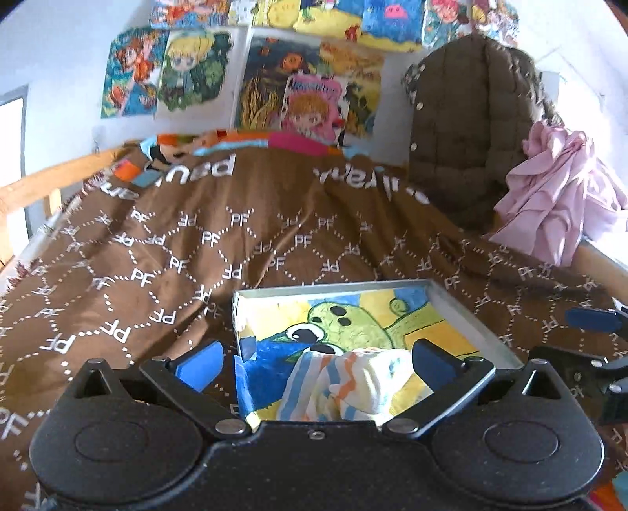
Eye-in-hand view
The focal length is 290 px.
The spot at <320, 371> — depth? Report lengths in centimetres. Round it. 28 centimetres
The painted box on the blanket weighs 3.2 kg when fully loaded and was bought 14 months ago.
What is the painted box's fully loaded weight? 3.2 kg
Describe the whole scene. A black gripper with blue pads reaches toward a shallow box holding a crumpled striped cloth, set on a brown patterned blanket on a bed. Colorful drawings cover the wall behind, and a dark quilted jacket and a pink cloth hang at the right.
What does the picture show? A gripper faces a striped cloth in a shallow, brightly painted box on a bed with a brown blanket.
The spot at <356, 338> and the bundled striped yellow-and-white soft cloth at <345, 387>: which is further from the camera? the spot at <356, 338>
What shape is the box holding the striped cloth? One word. Rectangular
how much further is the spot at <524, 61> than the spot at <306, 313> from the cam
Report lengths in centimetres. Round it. 12 centimetres
